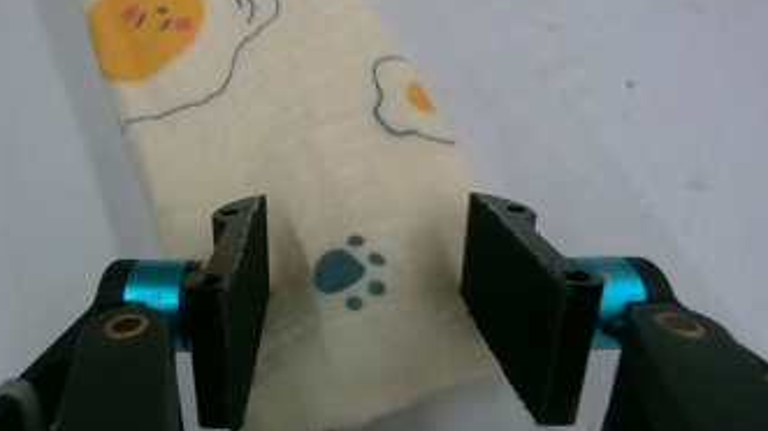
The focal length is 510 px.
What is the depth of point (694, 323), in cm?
6.5
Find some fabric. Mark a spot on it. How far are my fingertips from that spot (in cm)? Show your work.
Where the fingertips would meet: at (354, 246), depth ≈ 11.2 cm
Fabric: at (272, 103), depth ≈ 14.1 cm
Ahead = object depth − fingertip depth = 14.1 − 11.2 = 2.9 cm
Right of the fingertips ≈ -2.1 cm
Down from the fingertips ≈ -3.9 cm
Distance = √(ahead² + right² + down²) = √(2.9² + (-2.1)² + (-3.9)²) = 5.3 cm
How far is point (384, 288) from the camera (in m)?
0.098
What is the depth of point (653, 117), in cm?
12.9
